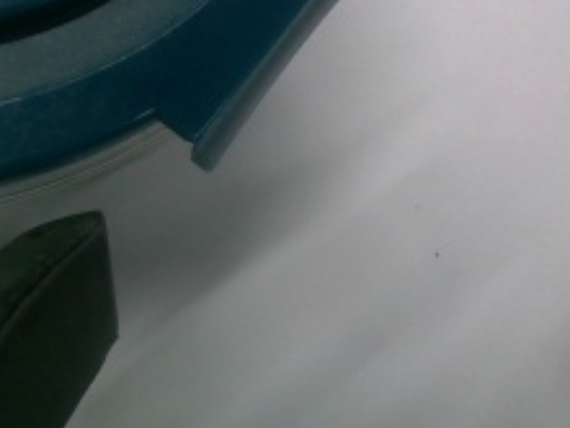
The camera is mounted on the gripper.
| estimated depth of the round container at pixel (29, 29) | 79 millimeters |
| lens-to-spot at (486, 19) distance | 175 millimeters |
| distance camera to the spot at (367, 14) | 168 millimeters |
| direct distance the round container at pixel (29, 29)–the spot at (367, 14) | 113 millimeters |
